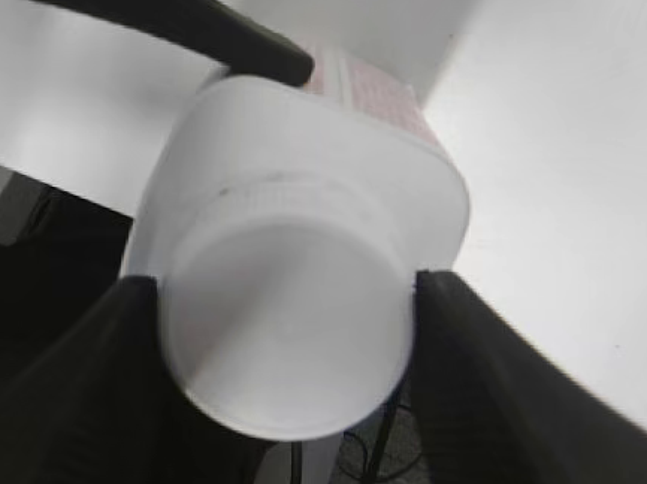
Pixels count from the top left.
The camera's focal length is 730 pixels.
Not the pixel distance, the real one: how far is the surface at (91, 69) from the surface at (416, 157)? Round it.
Roughly 13cm.
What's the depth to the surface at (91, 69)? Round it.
It's roughly 22cm from the lens.
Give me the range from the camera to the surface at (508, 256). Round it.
24cm.
